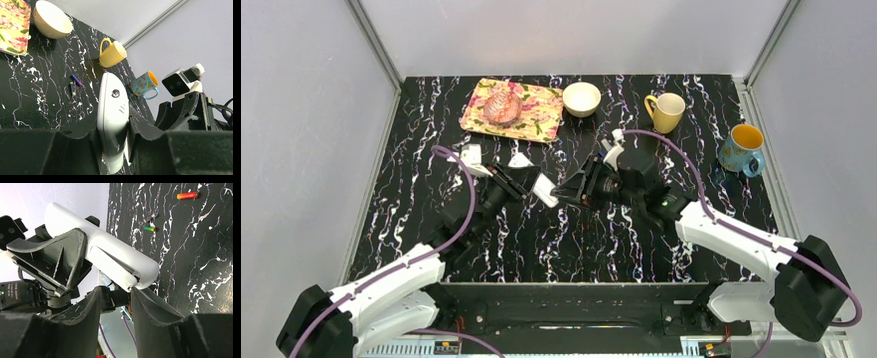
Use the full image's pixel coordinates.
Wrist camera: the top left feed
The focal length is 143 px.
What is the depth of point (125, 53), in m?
0.60
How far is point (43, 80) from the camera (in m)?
0.36
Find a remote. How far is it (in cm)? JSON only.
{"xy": [113, 105], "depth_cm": 8.8}
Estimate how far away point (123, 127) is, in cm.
9.1
